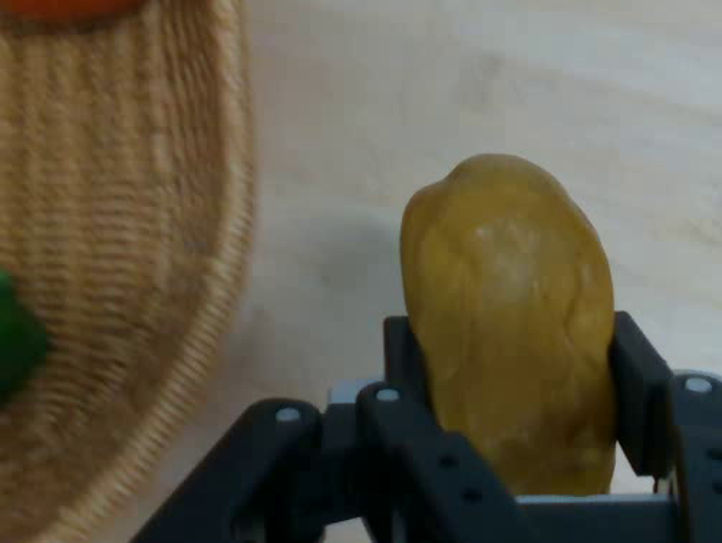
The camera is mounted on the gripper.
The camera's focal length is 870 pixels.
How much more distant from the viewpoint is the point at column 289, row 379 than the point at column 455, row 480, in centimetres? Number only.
19.7

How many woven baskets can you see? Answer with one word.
One

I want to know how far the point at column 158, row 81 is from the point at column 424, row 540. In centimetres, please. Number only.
26.2

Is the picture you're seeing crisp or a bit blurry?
It's a bit blurry, with soft detail throughout.

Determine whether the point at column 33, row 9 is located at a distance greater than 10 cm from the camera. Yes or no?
Yes.

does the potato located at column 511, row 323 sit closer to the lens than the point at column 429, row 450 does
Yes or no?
No.

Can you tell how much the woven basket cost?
No, I can't tell its price from a photo.

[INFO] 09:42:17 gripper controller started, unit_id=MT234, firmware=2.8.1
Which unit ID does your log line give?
The unit ID is MT234.

